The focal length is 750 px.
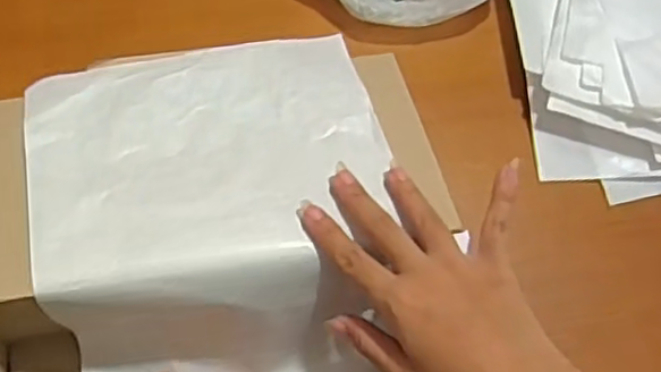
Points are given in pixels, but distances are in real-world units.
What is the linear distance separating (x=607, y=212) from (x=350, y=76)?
0.222 meters

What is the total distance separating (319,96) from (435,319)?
16.8 cm

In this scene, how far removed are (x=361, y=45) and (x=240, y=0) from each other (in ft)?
0.350

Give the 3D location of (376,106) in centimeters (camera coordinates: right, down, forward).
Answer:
(2.8, -5.1, 47.5)

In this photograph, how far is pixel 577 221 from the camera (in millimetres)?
561

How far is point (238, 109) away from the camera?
0.465 m

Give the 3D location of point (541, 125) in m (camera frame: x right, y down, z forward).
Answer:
(0.155, -0.046, 0.568)

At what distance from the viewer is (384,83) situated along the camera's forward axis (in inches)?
19.20

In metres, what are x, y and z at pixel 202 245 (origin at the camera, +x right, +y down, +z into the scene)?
(-0.072, 0.032, 0.415)

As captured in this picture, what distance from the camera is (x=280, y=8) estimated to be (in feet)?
1.974

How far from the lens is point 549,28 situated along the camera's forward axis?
58.0cm

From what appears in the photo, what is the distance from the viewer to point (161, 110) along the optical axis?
45.9cm

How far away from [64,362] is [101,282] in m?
0.100

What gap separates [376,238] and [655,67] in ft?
0.931

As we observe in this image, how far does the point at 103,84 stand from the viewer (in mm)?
462

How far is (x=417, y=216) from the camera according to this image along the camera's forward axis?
416 mm

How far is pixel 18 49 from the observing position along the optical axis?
56.4 centimetres
